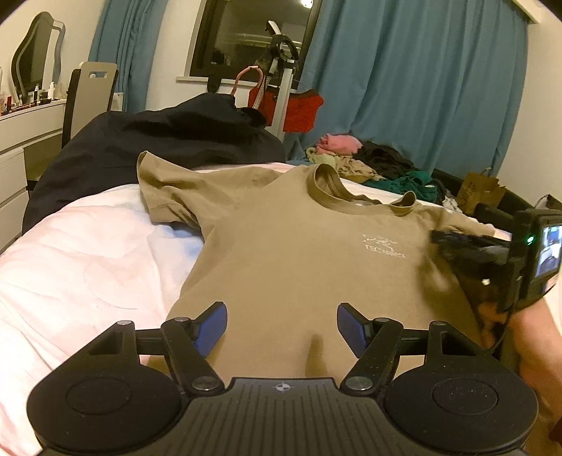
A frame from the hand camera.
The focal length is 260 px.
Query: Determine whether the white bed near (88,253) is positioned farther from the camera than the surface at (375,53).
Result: no
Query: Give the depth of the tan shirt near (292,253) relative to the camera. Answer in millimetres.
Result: Depth: 272 millimetres.
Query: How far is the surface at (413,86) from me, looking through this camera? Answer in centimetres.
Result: Somewhere near 123.2 centimetres.
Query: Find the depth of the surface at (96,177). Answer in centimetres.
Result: I'd estimate 31.2 centimetres.
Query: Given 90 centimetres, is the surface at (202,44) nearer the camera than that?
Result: no
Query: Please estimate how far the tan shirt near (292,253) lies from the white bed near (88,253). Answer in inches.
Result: That's roughly 8.7 inches.
